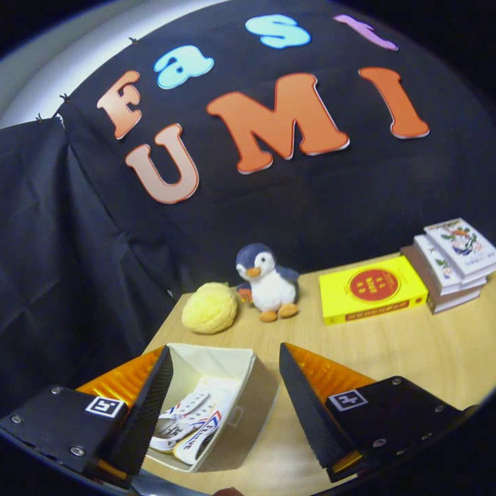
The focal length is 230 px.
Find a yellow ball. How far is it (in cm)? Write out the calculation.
Position in the image: (210, 308)
Edges: (182, 308), (238, 308)
Span in the image = 238 - 182 = 56 px
Real span ~ 14.9 cm
Depth = focal length * real span / span in the image = 230 * 14.9 / 56 = 61.2 cm
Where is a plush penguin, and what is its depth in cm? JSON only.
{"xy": [269, 282], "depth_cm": 54.2}
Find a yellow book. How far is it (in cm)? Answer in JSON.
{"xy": [370, 289], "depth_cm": 44.5}
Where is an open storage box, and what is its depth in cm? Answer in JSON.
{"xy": [241, 393], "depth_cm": 24.5}
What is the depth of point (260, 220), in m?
0.742
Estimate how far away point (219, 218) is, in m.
0.807
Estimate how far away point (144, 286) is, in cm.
105.3
